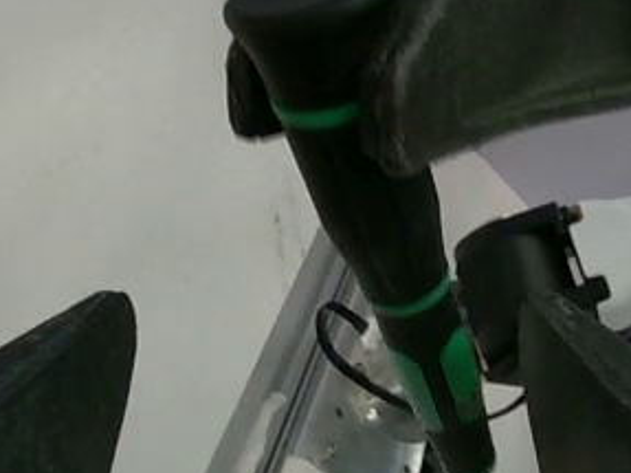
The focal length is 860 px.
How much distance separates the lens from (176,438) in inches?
17.48

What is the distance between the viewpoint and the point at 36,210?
17.64 inches

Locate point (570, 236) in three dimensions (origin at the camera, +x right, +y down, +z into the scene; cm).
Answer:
(13.6, 0.0, 45.2)

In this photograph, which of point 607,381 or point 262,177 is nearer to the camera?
point 607,381

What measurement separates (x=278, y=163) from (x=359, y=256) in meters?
0.49

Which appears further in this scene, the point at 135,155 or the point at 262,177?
the point at 262,177

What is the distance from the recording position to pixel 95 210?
18.67 inches

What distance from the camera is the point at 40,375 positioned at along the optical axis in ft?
0.37

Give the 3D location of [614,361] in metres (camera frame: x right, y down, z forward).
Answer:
(0.037, 0.016, 0.106)

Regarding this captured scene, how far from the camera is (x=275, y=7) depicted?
9.4cm

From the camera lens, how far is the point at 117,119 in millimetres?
517

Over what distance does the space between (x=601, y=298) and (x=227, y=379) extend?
8.15 inches

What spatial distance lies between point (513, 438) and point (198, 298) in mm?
280

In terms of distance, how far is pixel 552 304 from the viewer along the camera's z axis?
13.7 centimetres

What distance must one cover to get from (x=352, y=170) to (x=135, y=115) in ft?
1.46

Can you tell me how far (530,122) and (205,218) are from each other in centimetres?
43.1

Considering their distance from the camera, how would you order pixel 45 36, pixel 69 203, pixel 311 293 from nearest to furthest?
pixel 69 203 → pixel 45 36 → pixel 311 293

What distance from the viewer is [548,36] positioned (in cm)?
11.1

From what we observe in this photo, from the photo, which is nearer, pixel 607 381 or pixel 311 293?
pixel 607 381

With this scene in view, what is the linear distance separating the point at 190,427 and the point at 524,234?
0.671 ft

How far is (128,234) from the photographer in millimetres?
483

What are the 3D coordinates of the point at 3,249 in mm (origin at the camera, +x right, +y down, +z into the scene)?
(-152, 6, 425)

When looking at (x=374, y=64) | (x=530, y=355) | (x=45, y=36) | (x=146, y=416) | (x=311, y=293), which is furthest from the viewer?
(x=311, y=293)
